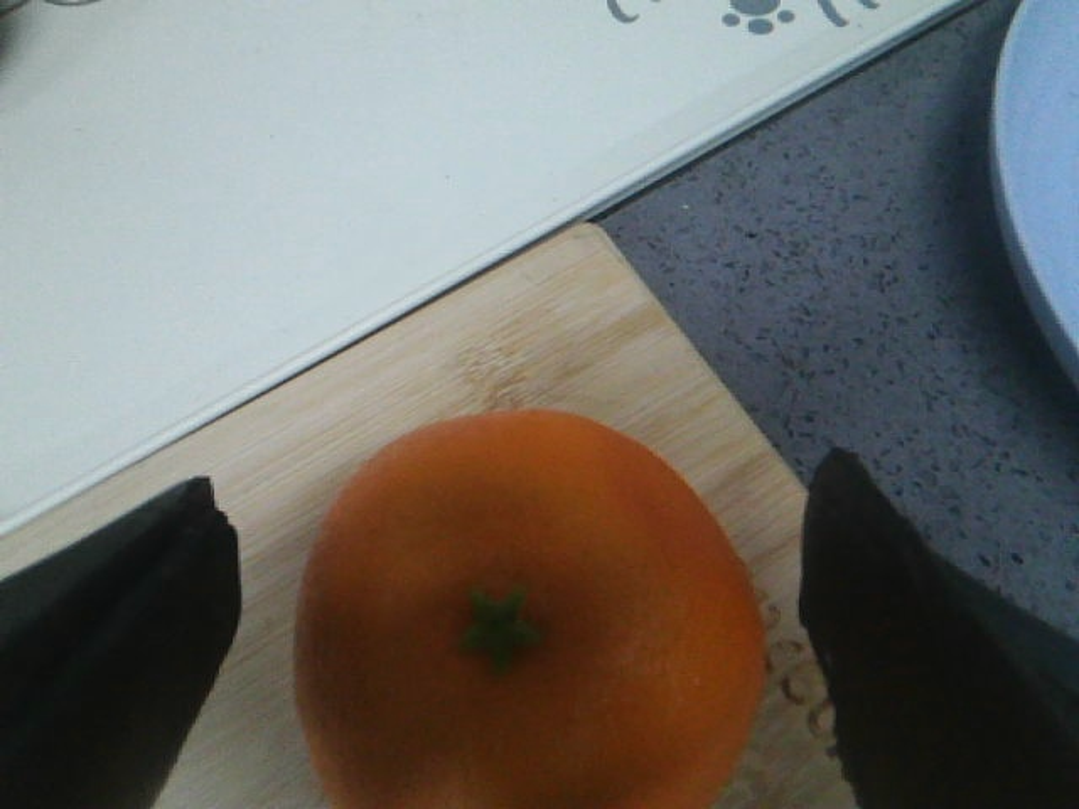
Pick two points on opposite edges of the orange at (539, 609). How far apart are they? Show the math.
Physical size: about 7.2 cm
Opposite edges: (299, 609), (756, 609)
Apparent size = 756 - 299 = 457 px
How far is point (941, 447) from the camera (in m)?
0.194
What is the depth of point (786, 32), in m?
0.248
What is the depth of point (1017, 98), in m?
0.202
